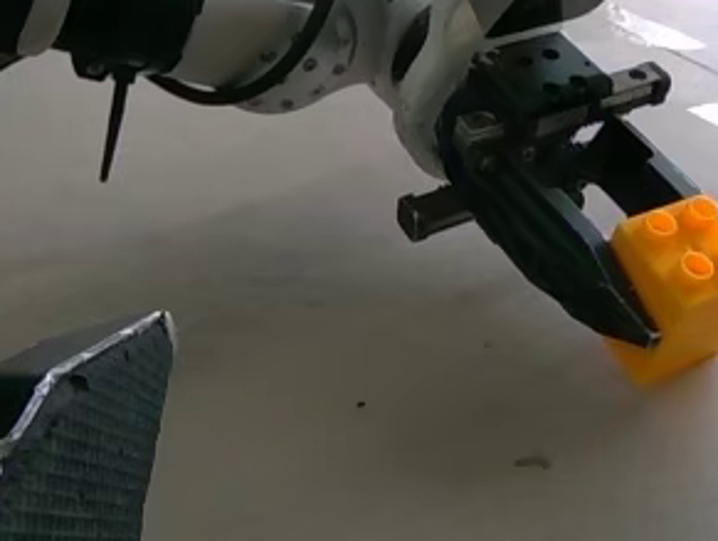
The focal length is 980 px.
Query: What is the distance between the point at (531, 142) and the point at (615, 151), measured point to point? Measure in cm.
Result: 3.4
Query: How much farther from the viewer is the point at (72, 255) than the point at (324, 517)? Measure in cm.
Result: 12.9
Query: How far off is the point at (119, 23) from whoever took this picture? Measure in cm.
Result: 30.4
Query: Depth reading at the point at (682, 186)? Measure in cm.
Result: 27.7
Query: Camera-to-point at (531, 142) range? Measure in cm.
Result: 27.8
